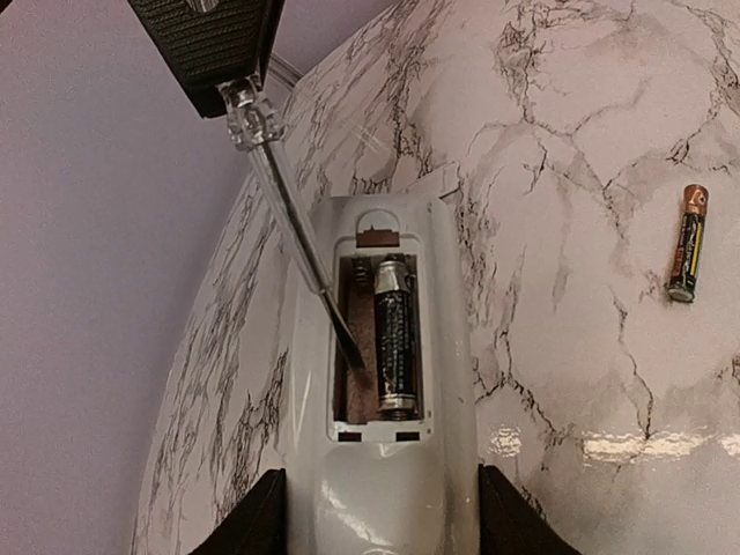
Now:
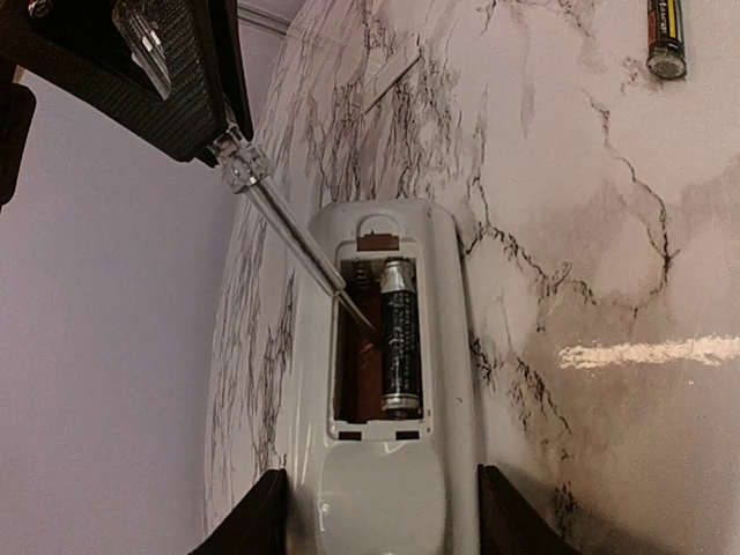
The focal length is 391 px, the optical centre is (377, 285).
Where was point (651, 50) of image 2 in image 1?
[673, 281]
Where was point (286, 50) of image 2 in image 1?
[293, 104]
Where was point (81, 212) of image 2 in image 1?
[59, 216]
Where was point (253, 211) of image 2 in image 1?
[237, 265]
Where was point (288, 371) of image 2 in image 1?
[271, 444]
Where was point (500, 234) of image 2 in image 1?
[519, 387]
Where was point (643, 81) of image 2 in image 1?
[658, 296]
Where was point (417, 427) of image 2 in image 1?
moved
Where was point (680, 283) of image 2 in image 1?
[653, 454]
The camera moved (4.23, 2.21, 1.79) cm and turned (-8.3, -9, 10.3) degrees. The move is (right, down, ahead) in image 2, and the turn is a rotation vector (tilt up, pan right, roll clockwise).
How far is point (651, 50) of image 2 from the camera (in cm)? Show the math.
Same point in image 1: (673, 281)
Lens distortion: too large to triangulate
Estimated depth ~ 6.5 cm
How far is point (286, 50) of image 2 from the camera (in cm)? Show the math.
Same point in image 1: (293, 104)
Lens distortion: too large to triangulate
Estimated depth ~ 56.4 cm
